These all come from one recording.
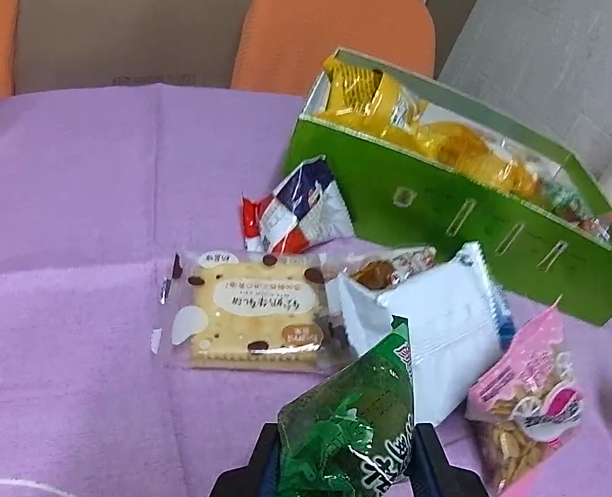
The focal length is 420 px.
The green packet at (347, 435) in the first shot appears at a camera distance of 9.1 centimeters.
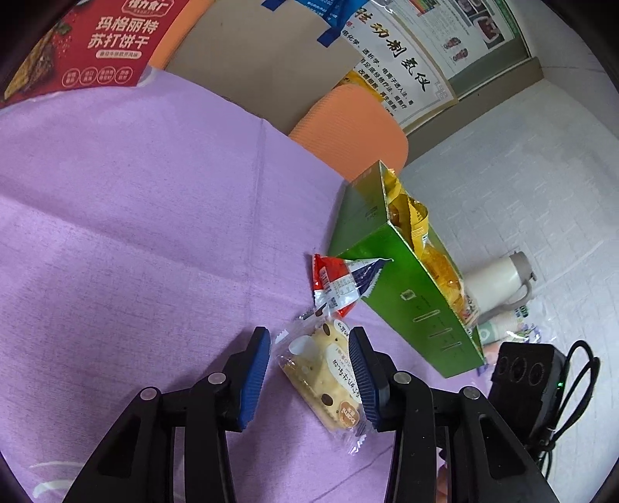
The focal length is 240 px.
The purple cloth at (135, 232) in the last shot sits 9.9 centimeters from the camera.
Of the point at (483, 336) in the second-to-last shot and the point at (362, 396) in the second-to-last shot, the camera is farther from the point at (483, 336) in the second-to-last shot.
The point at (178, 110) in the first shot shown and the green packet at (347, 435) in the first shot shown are 32.6 centimeters apart.
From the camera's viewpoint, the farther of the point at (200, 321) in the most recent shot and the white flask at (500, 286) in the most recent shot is the white flask at (500, 286) in the most recent shot.
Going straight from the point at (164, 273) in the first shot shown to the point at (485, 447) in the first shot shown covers 17.9 centimeters.
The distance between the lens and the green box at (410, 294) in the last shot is 20.7 centimeters.
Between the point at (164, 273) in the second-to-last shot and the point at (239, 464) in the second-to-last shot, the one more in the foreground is the point at (239, 464) in the second-to-last shot.
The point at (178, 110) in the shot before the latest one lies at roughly 34.3 centimeters from the camera.
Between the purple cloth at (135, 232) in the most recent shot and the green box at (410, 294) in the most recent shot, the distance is 21.7 centimeters.
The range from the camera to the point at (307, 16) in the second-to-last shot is 61.0 centimeters.
